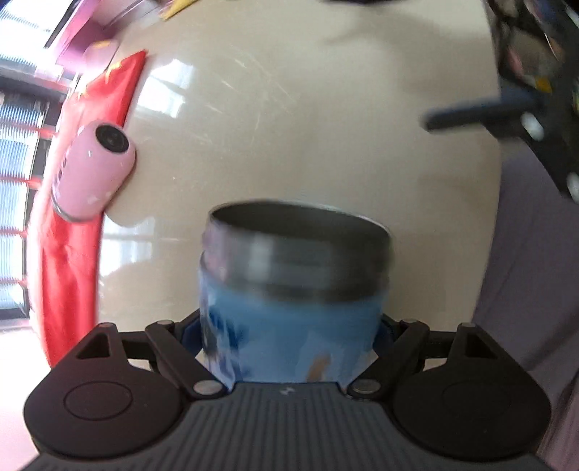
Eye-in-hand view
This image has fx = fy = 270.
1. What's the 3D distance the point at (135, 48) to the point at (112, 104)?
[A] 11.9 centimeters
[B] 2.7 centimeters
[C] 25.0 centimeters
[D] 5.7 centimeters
A
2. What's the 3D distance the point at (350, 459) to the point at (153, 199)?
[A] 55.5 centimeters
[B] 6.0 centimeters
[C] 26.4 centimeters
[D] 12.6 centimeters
C
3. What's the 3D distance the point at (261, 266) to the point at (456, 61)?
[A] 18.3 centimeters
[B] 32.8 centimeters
A
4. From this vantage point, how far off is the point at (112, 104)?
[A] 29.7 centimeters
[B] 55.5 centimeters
A
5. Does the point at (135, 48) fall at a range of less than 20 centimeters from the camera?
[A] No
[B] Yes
A
